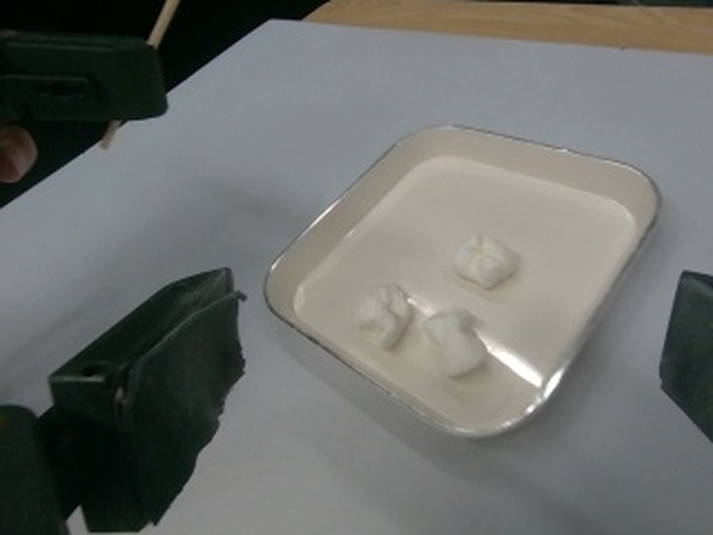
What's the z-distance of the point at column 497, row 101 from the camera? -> Approximately 0.31 meters.
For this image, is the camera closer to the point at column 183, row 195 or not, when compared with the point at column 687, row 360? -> Nope.
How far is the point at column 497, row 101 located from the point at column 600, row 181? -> Approximately 0.11 meters.
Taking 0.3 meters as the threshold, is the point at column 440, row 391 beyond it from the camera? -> Nope.
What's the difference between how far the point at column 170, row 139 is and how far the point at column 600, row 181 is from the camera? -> Approximately 0.21 meters.
